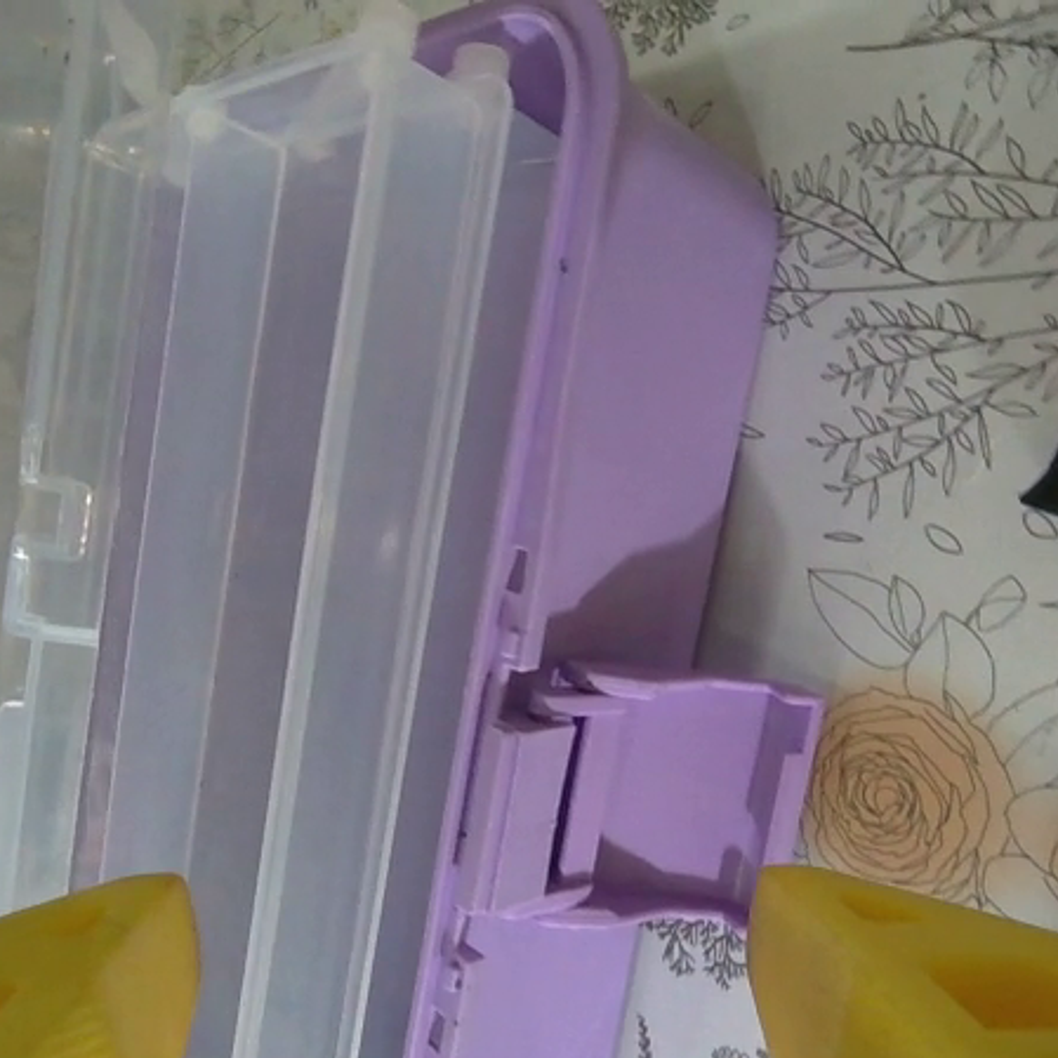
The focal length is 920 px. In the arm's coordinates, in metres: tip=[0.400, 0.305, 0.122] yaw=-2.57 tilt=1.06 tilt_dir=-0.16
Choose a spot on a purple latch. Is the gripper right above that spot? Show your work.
Purple latch: pixel (691, 790)
Spot straight below the gripper: (963, 832)
Offset right in the picture ~ -0.023 m
Offset up in the picture ~ 0.009 m
Picture right, in the arm's axes = (cos(yaw), sin(yaw)) = (cos(-2.57), sin(-2.57)) = (-0.841, -0.541)
Picture up, in the arm's axes = (-sin(yaw), cos(yaw)) = (0.541, -0.841)
Move = offset right * picture right + offset up * picture up = -0.023 * (-0.841, -0.541) + 0.009 * (0.541, -0.841) = (0.024, 0.005) m
Goal = tip + move = (0.400, 0.305) + (0.024, 0.005) = (0.424, 0.310) m
Distance to move = sqrt(0.024**2 + 0.005**2) = 0.025 m
Lined up (within 0.02 m)? 0.025 >= 0.02, so no
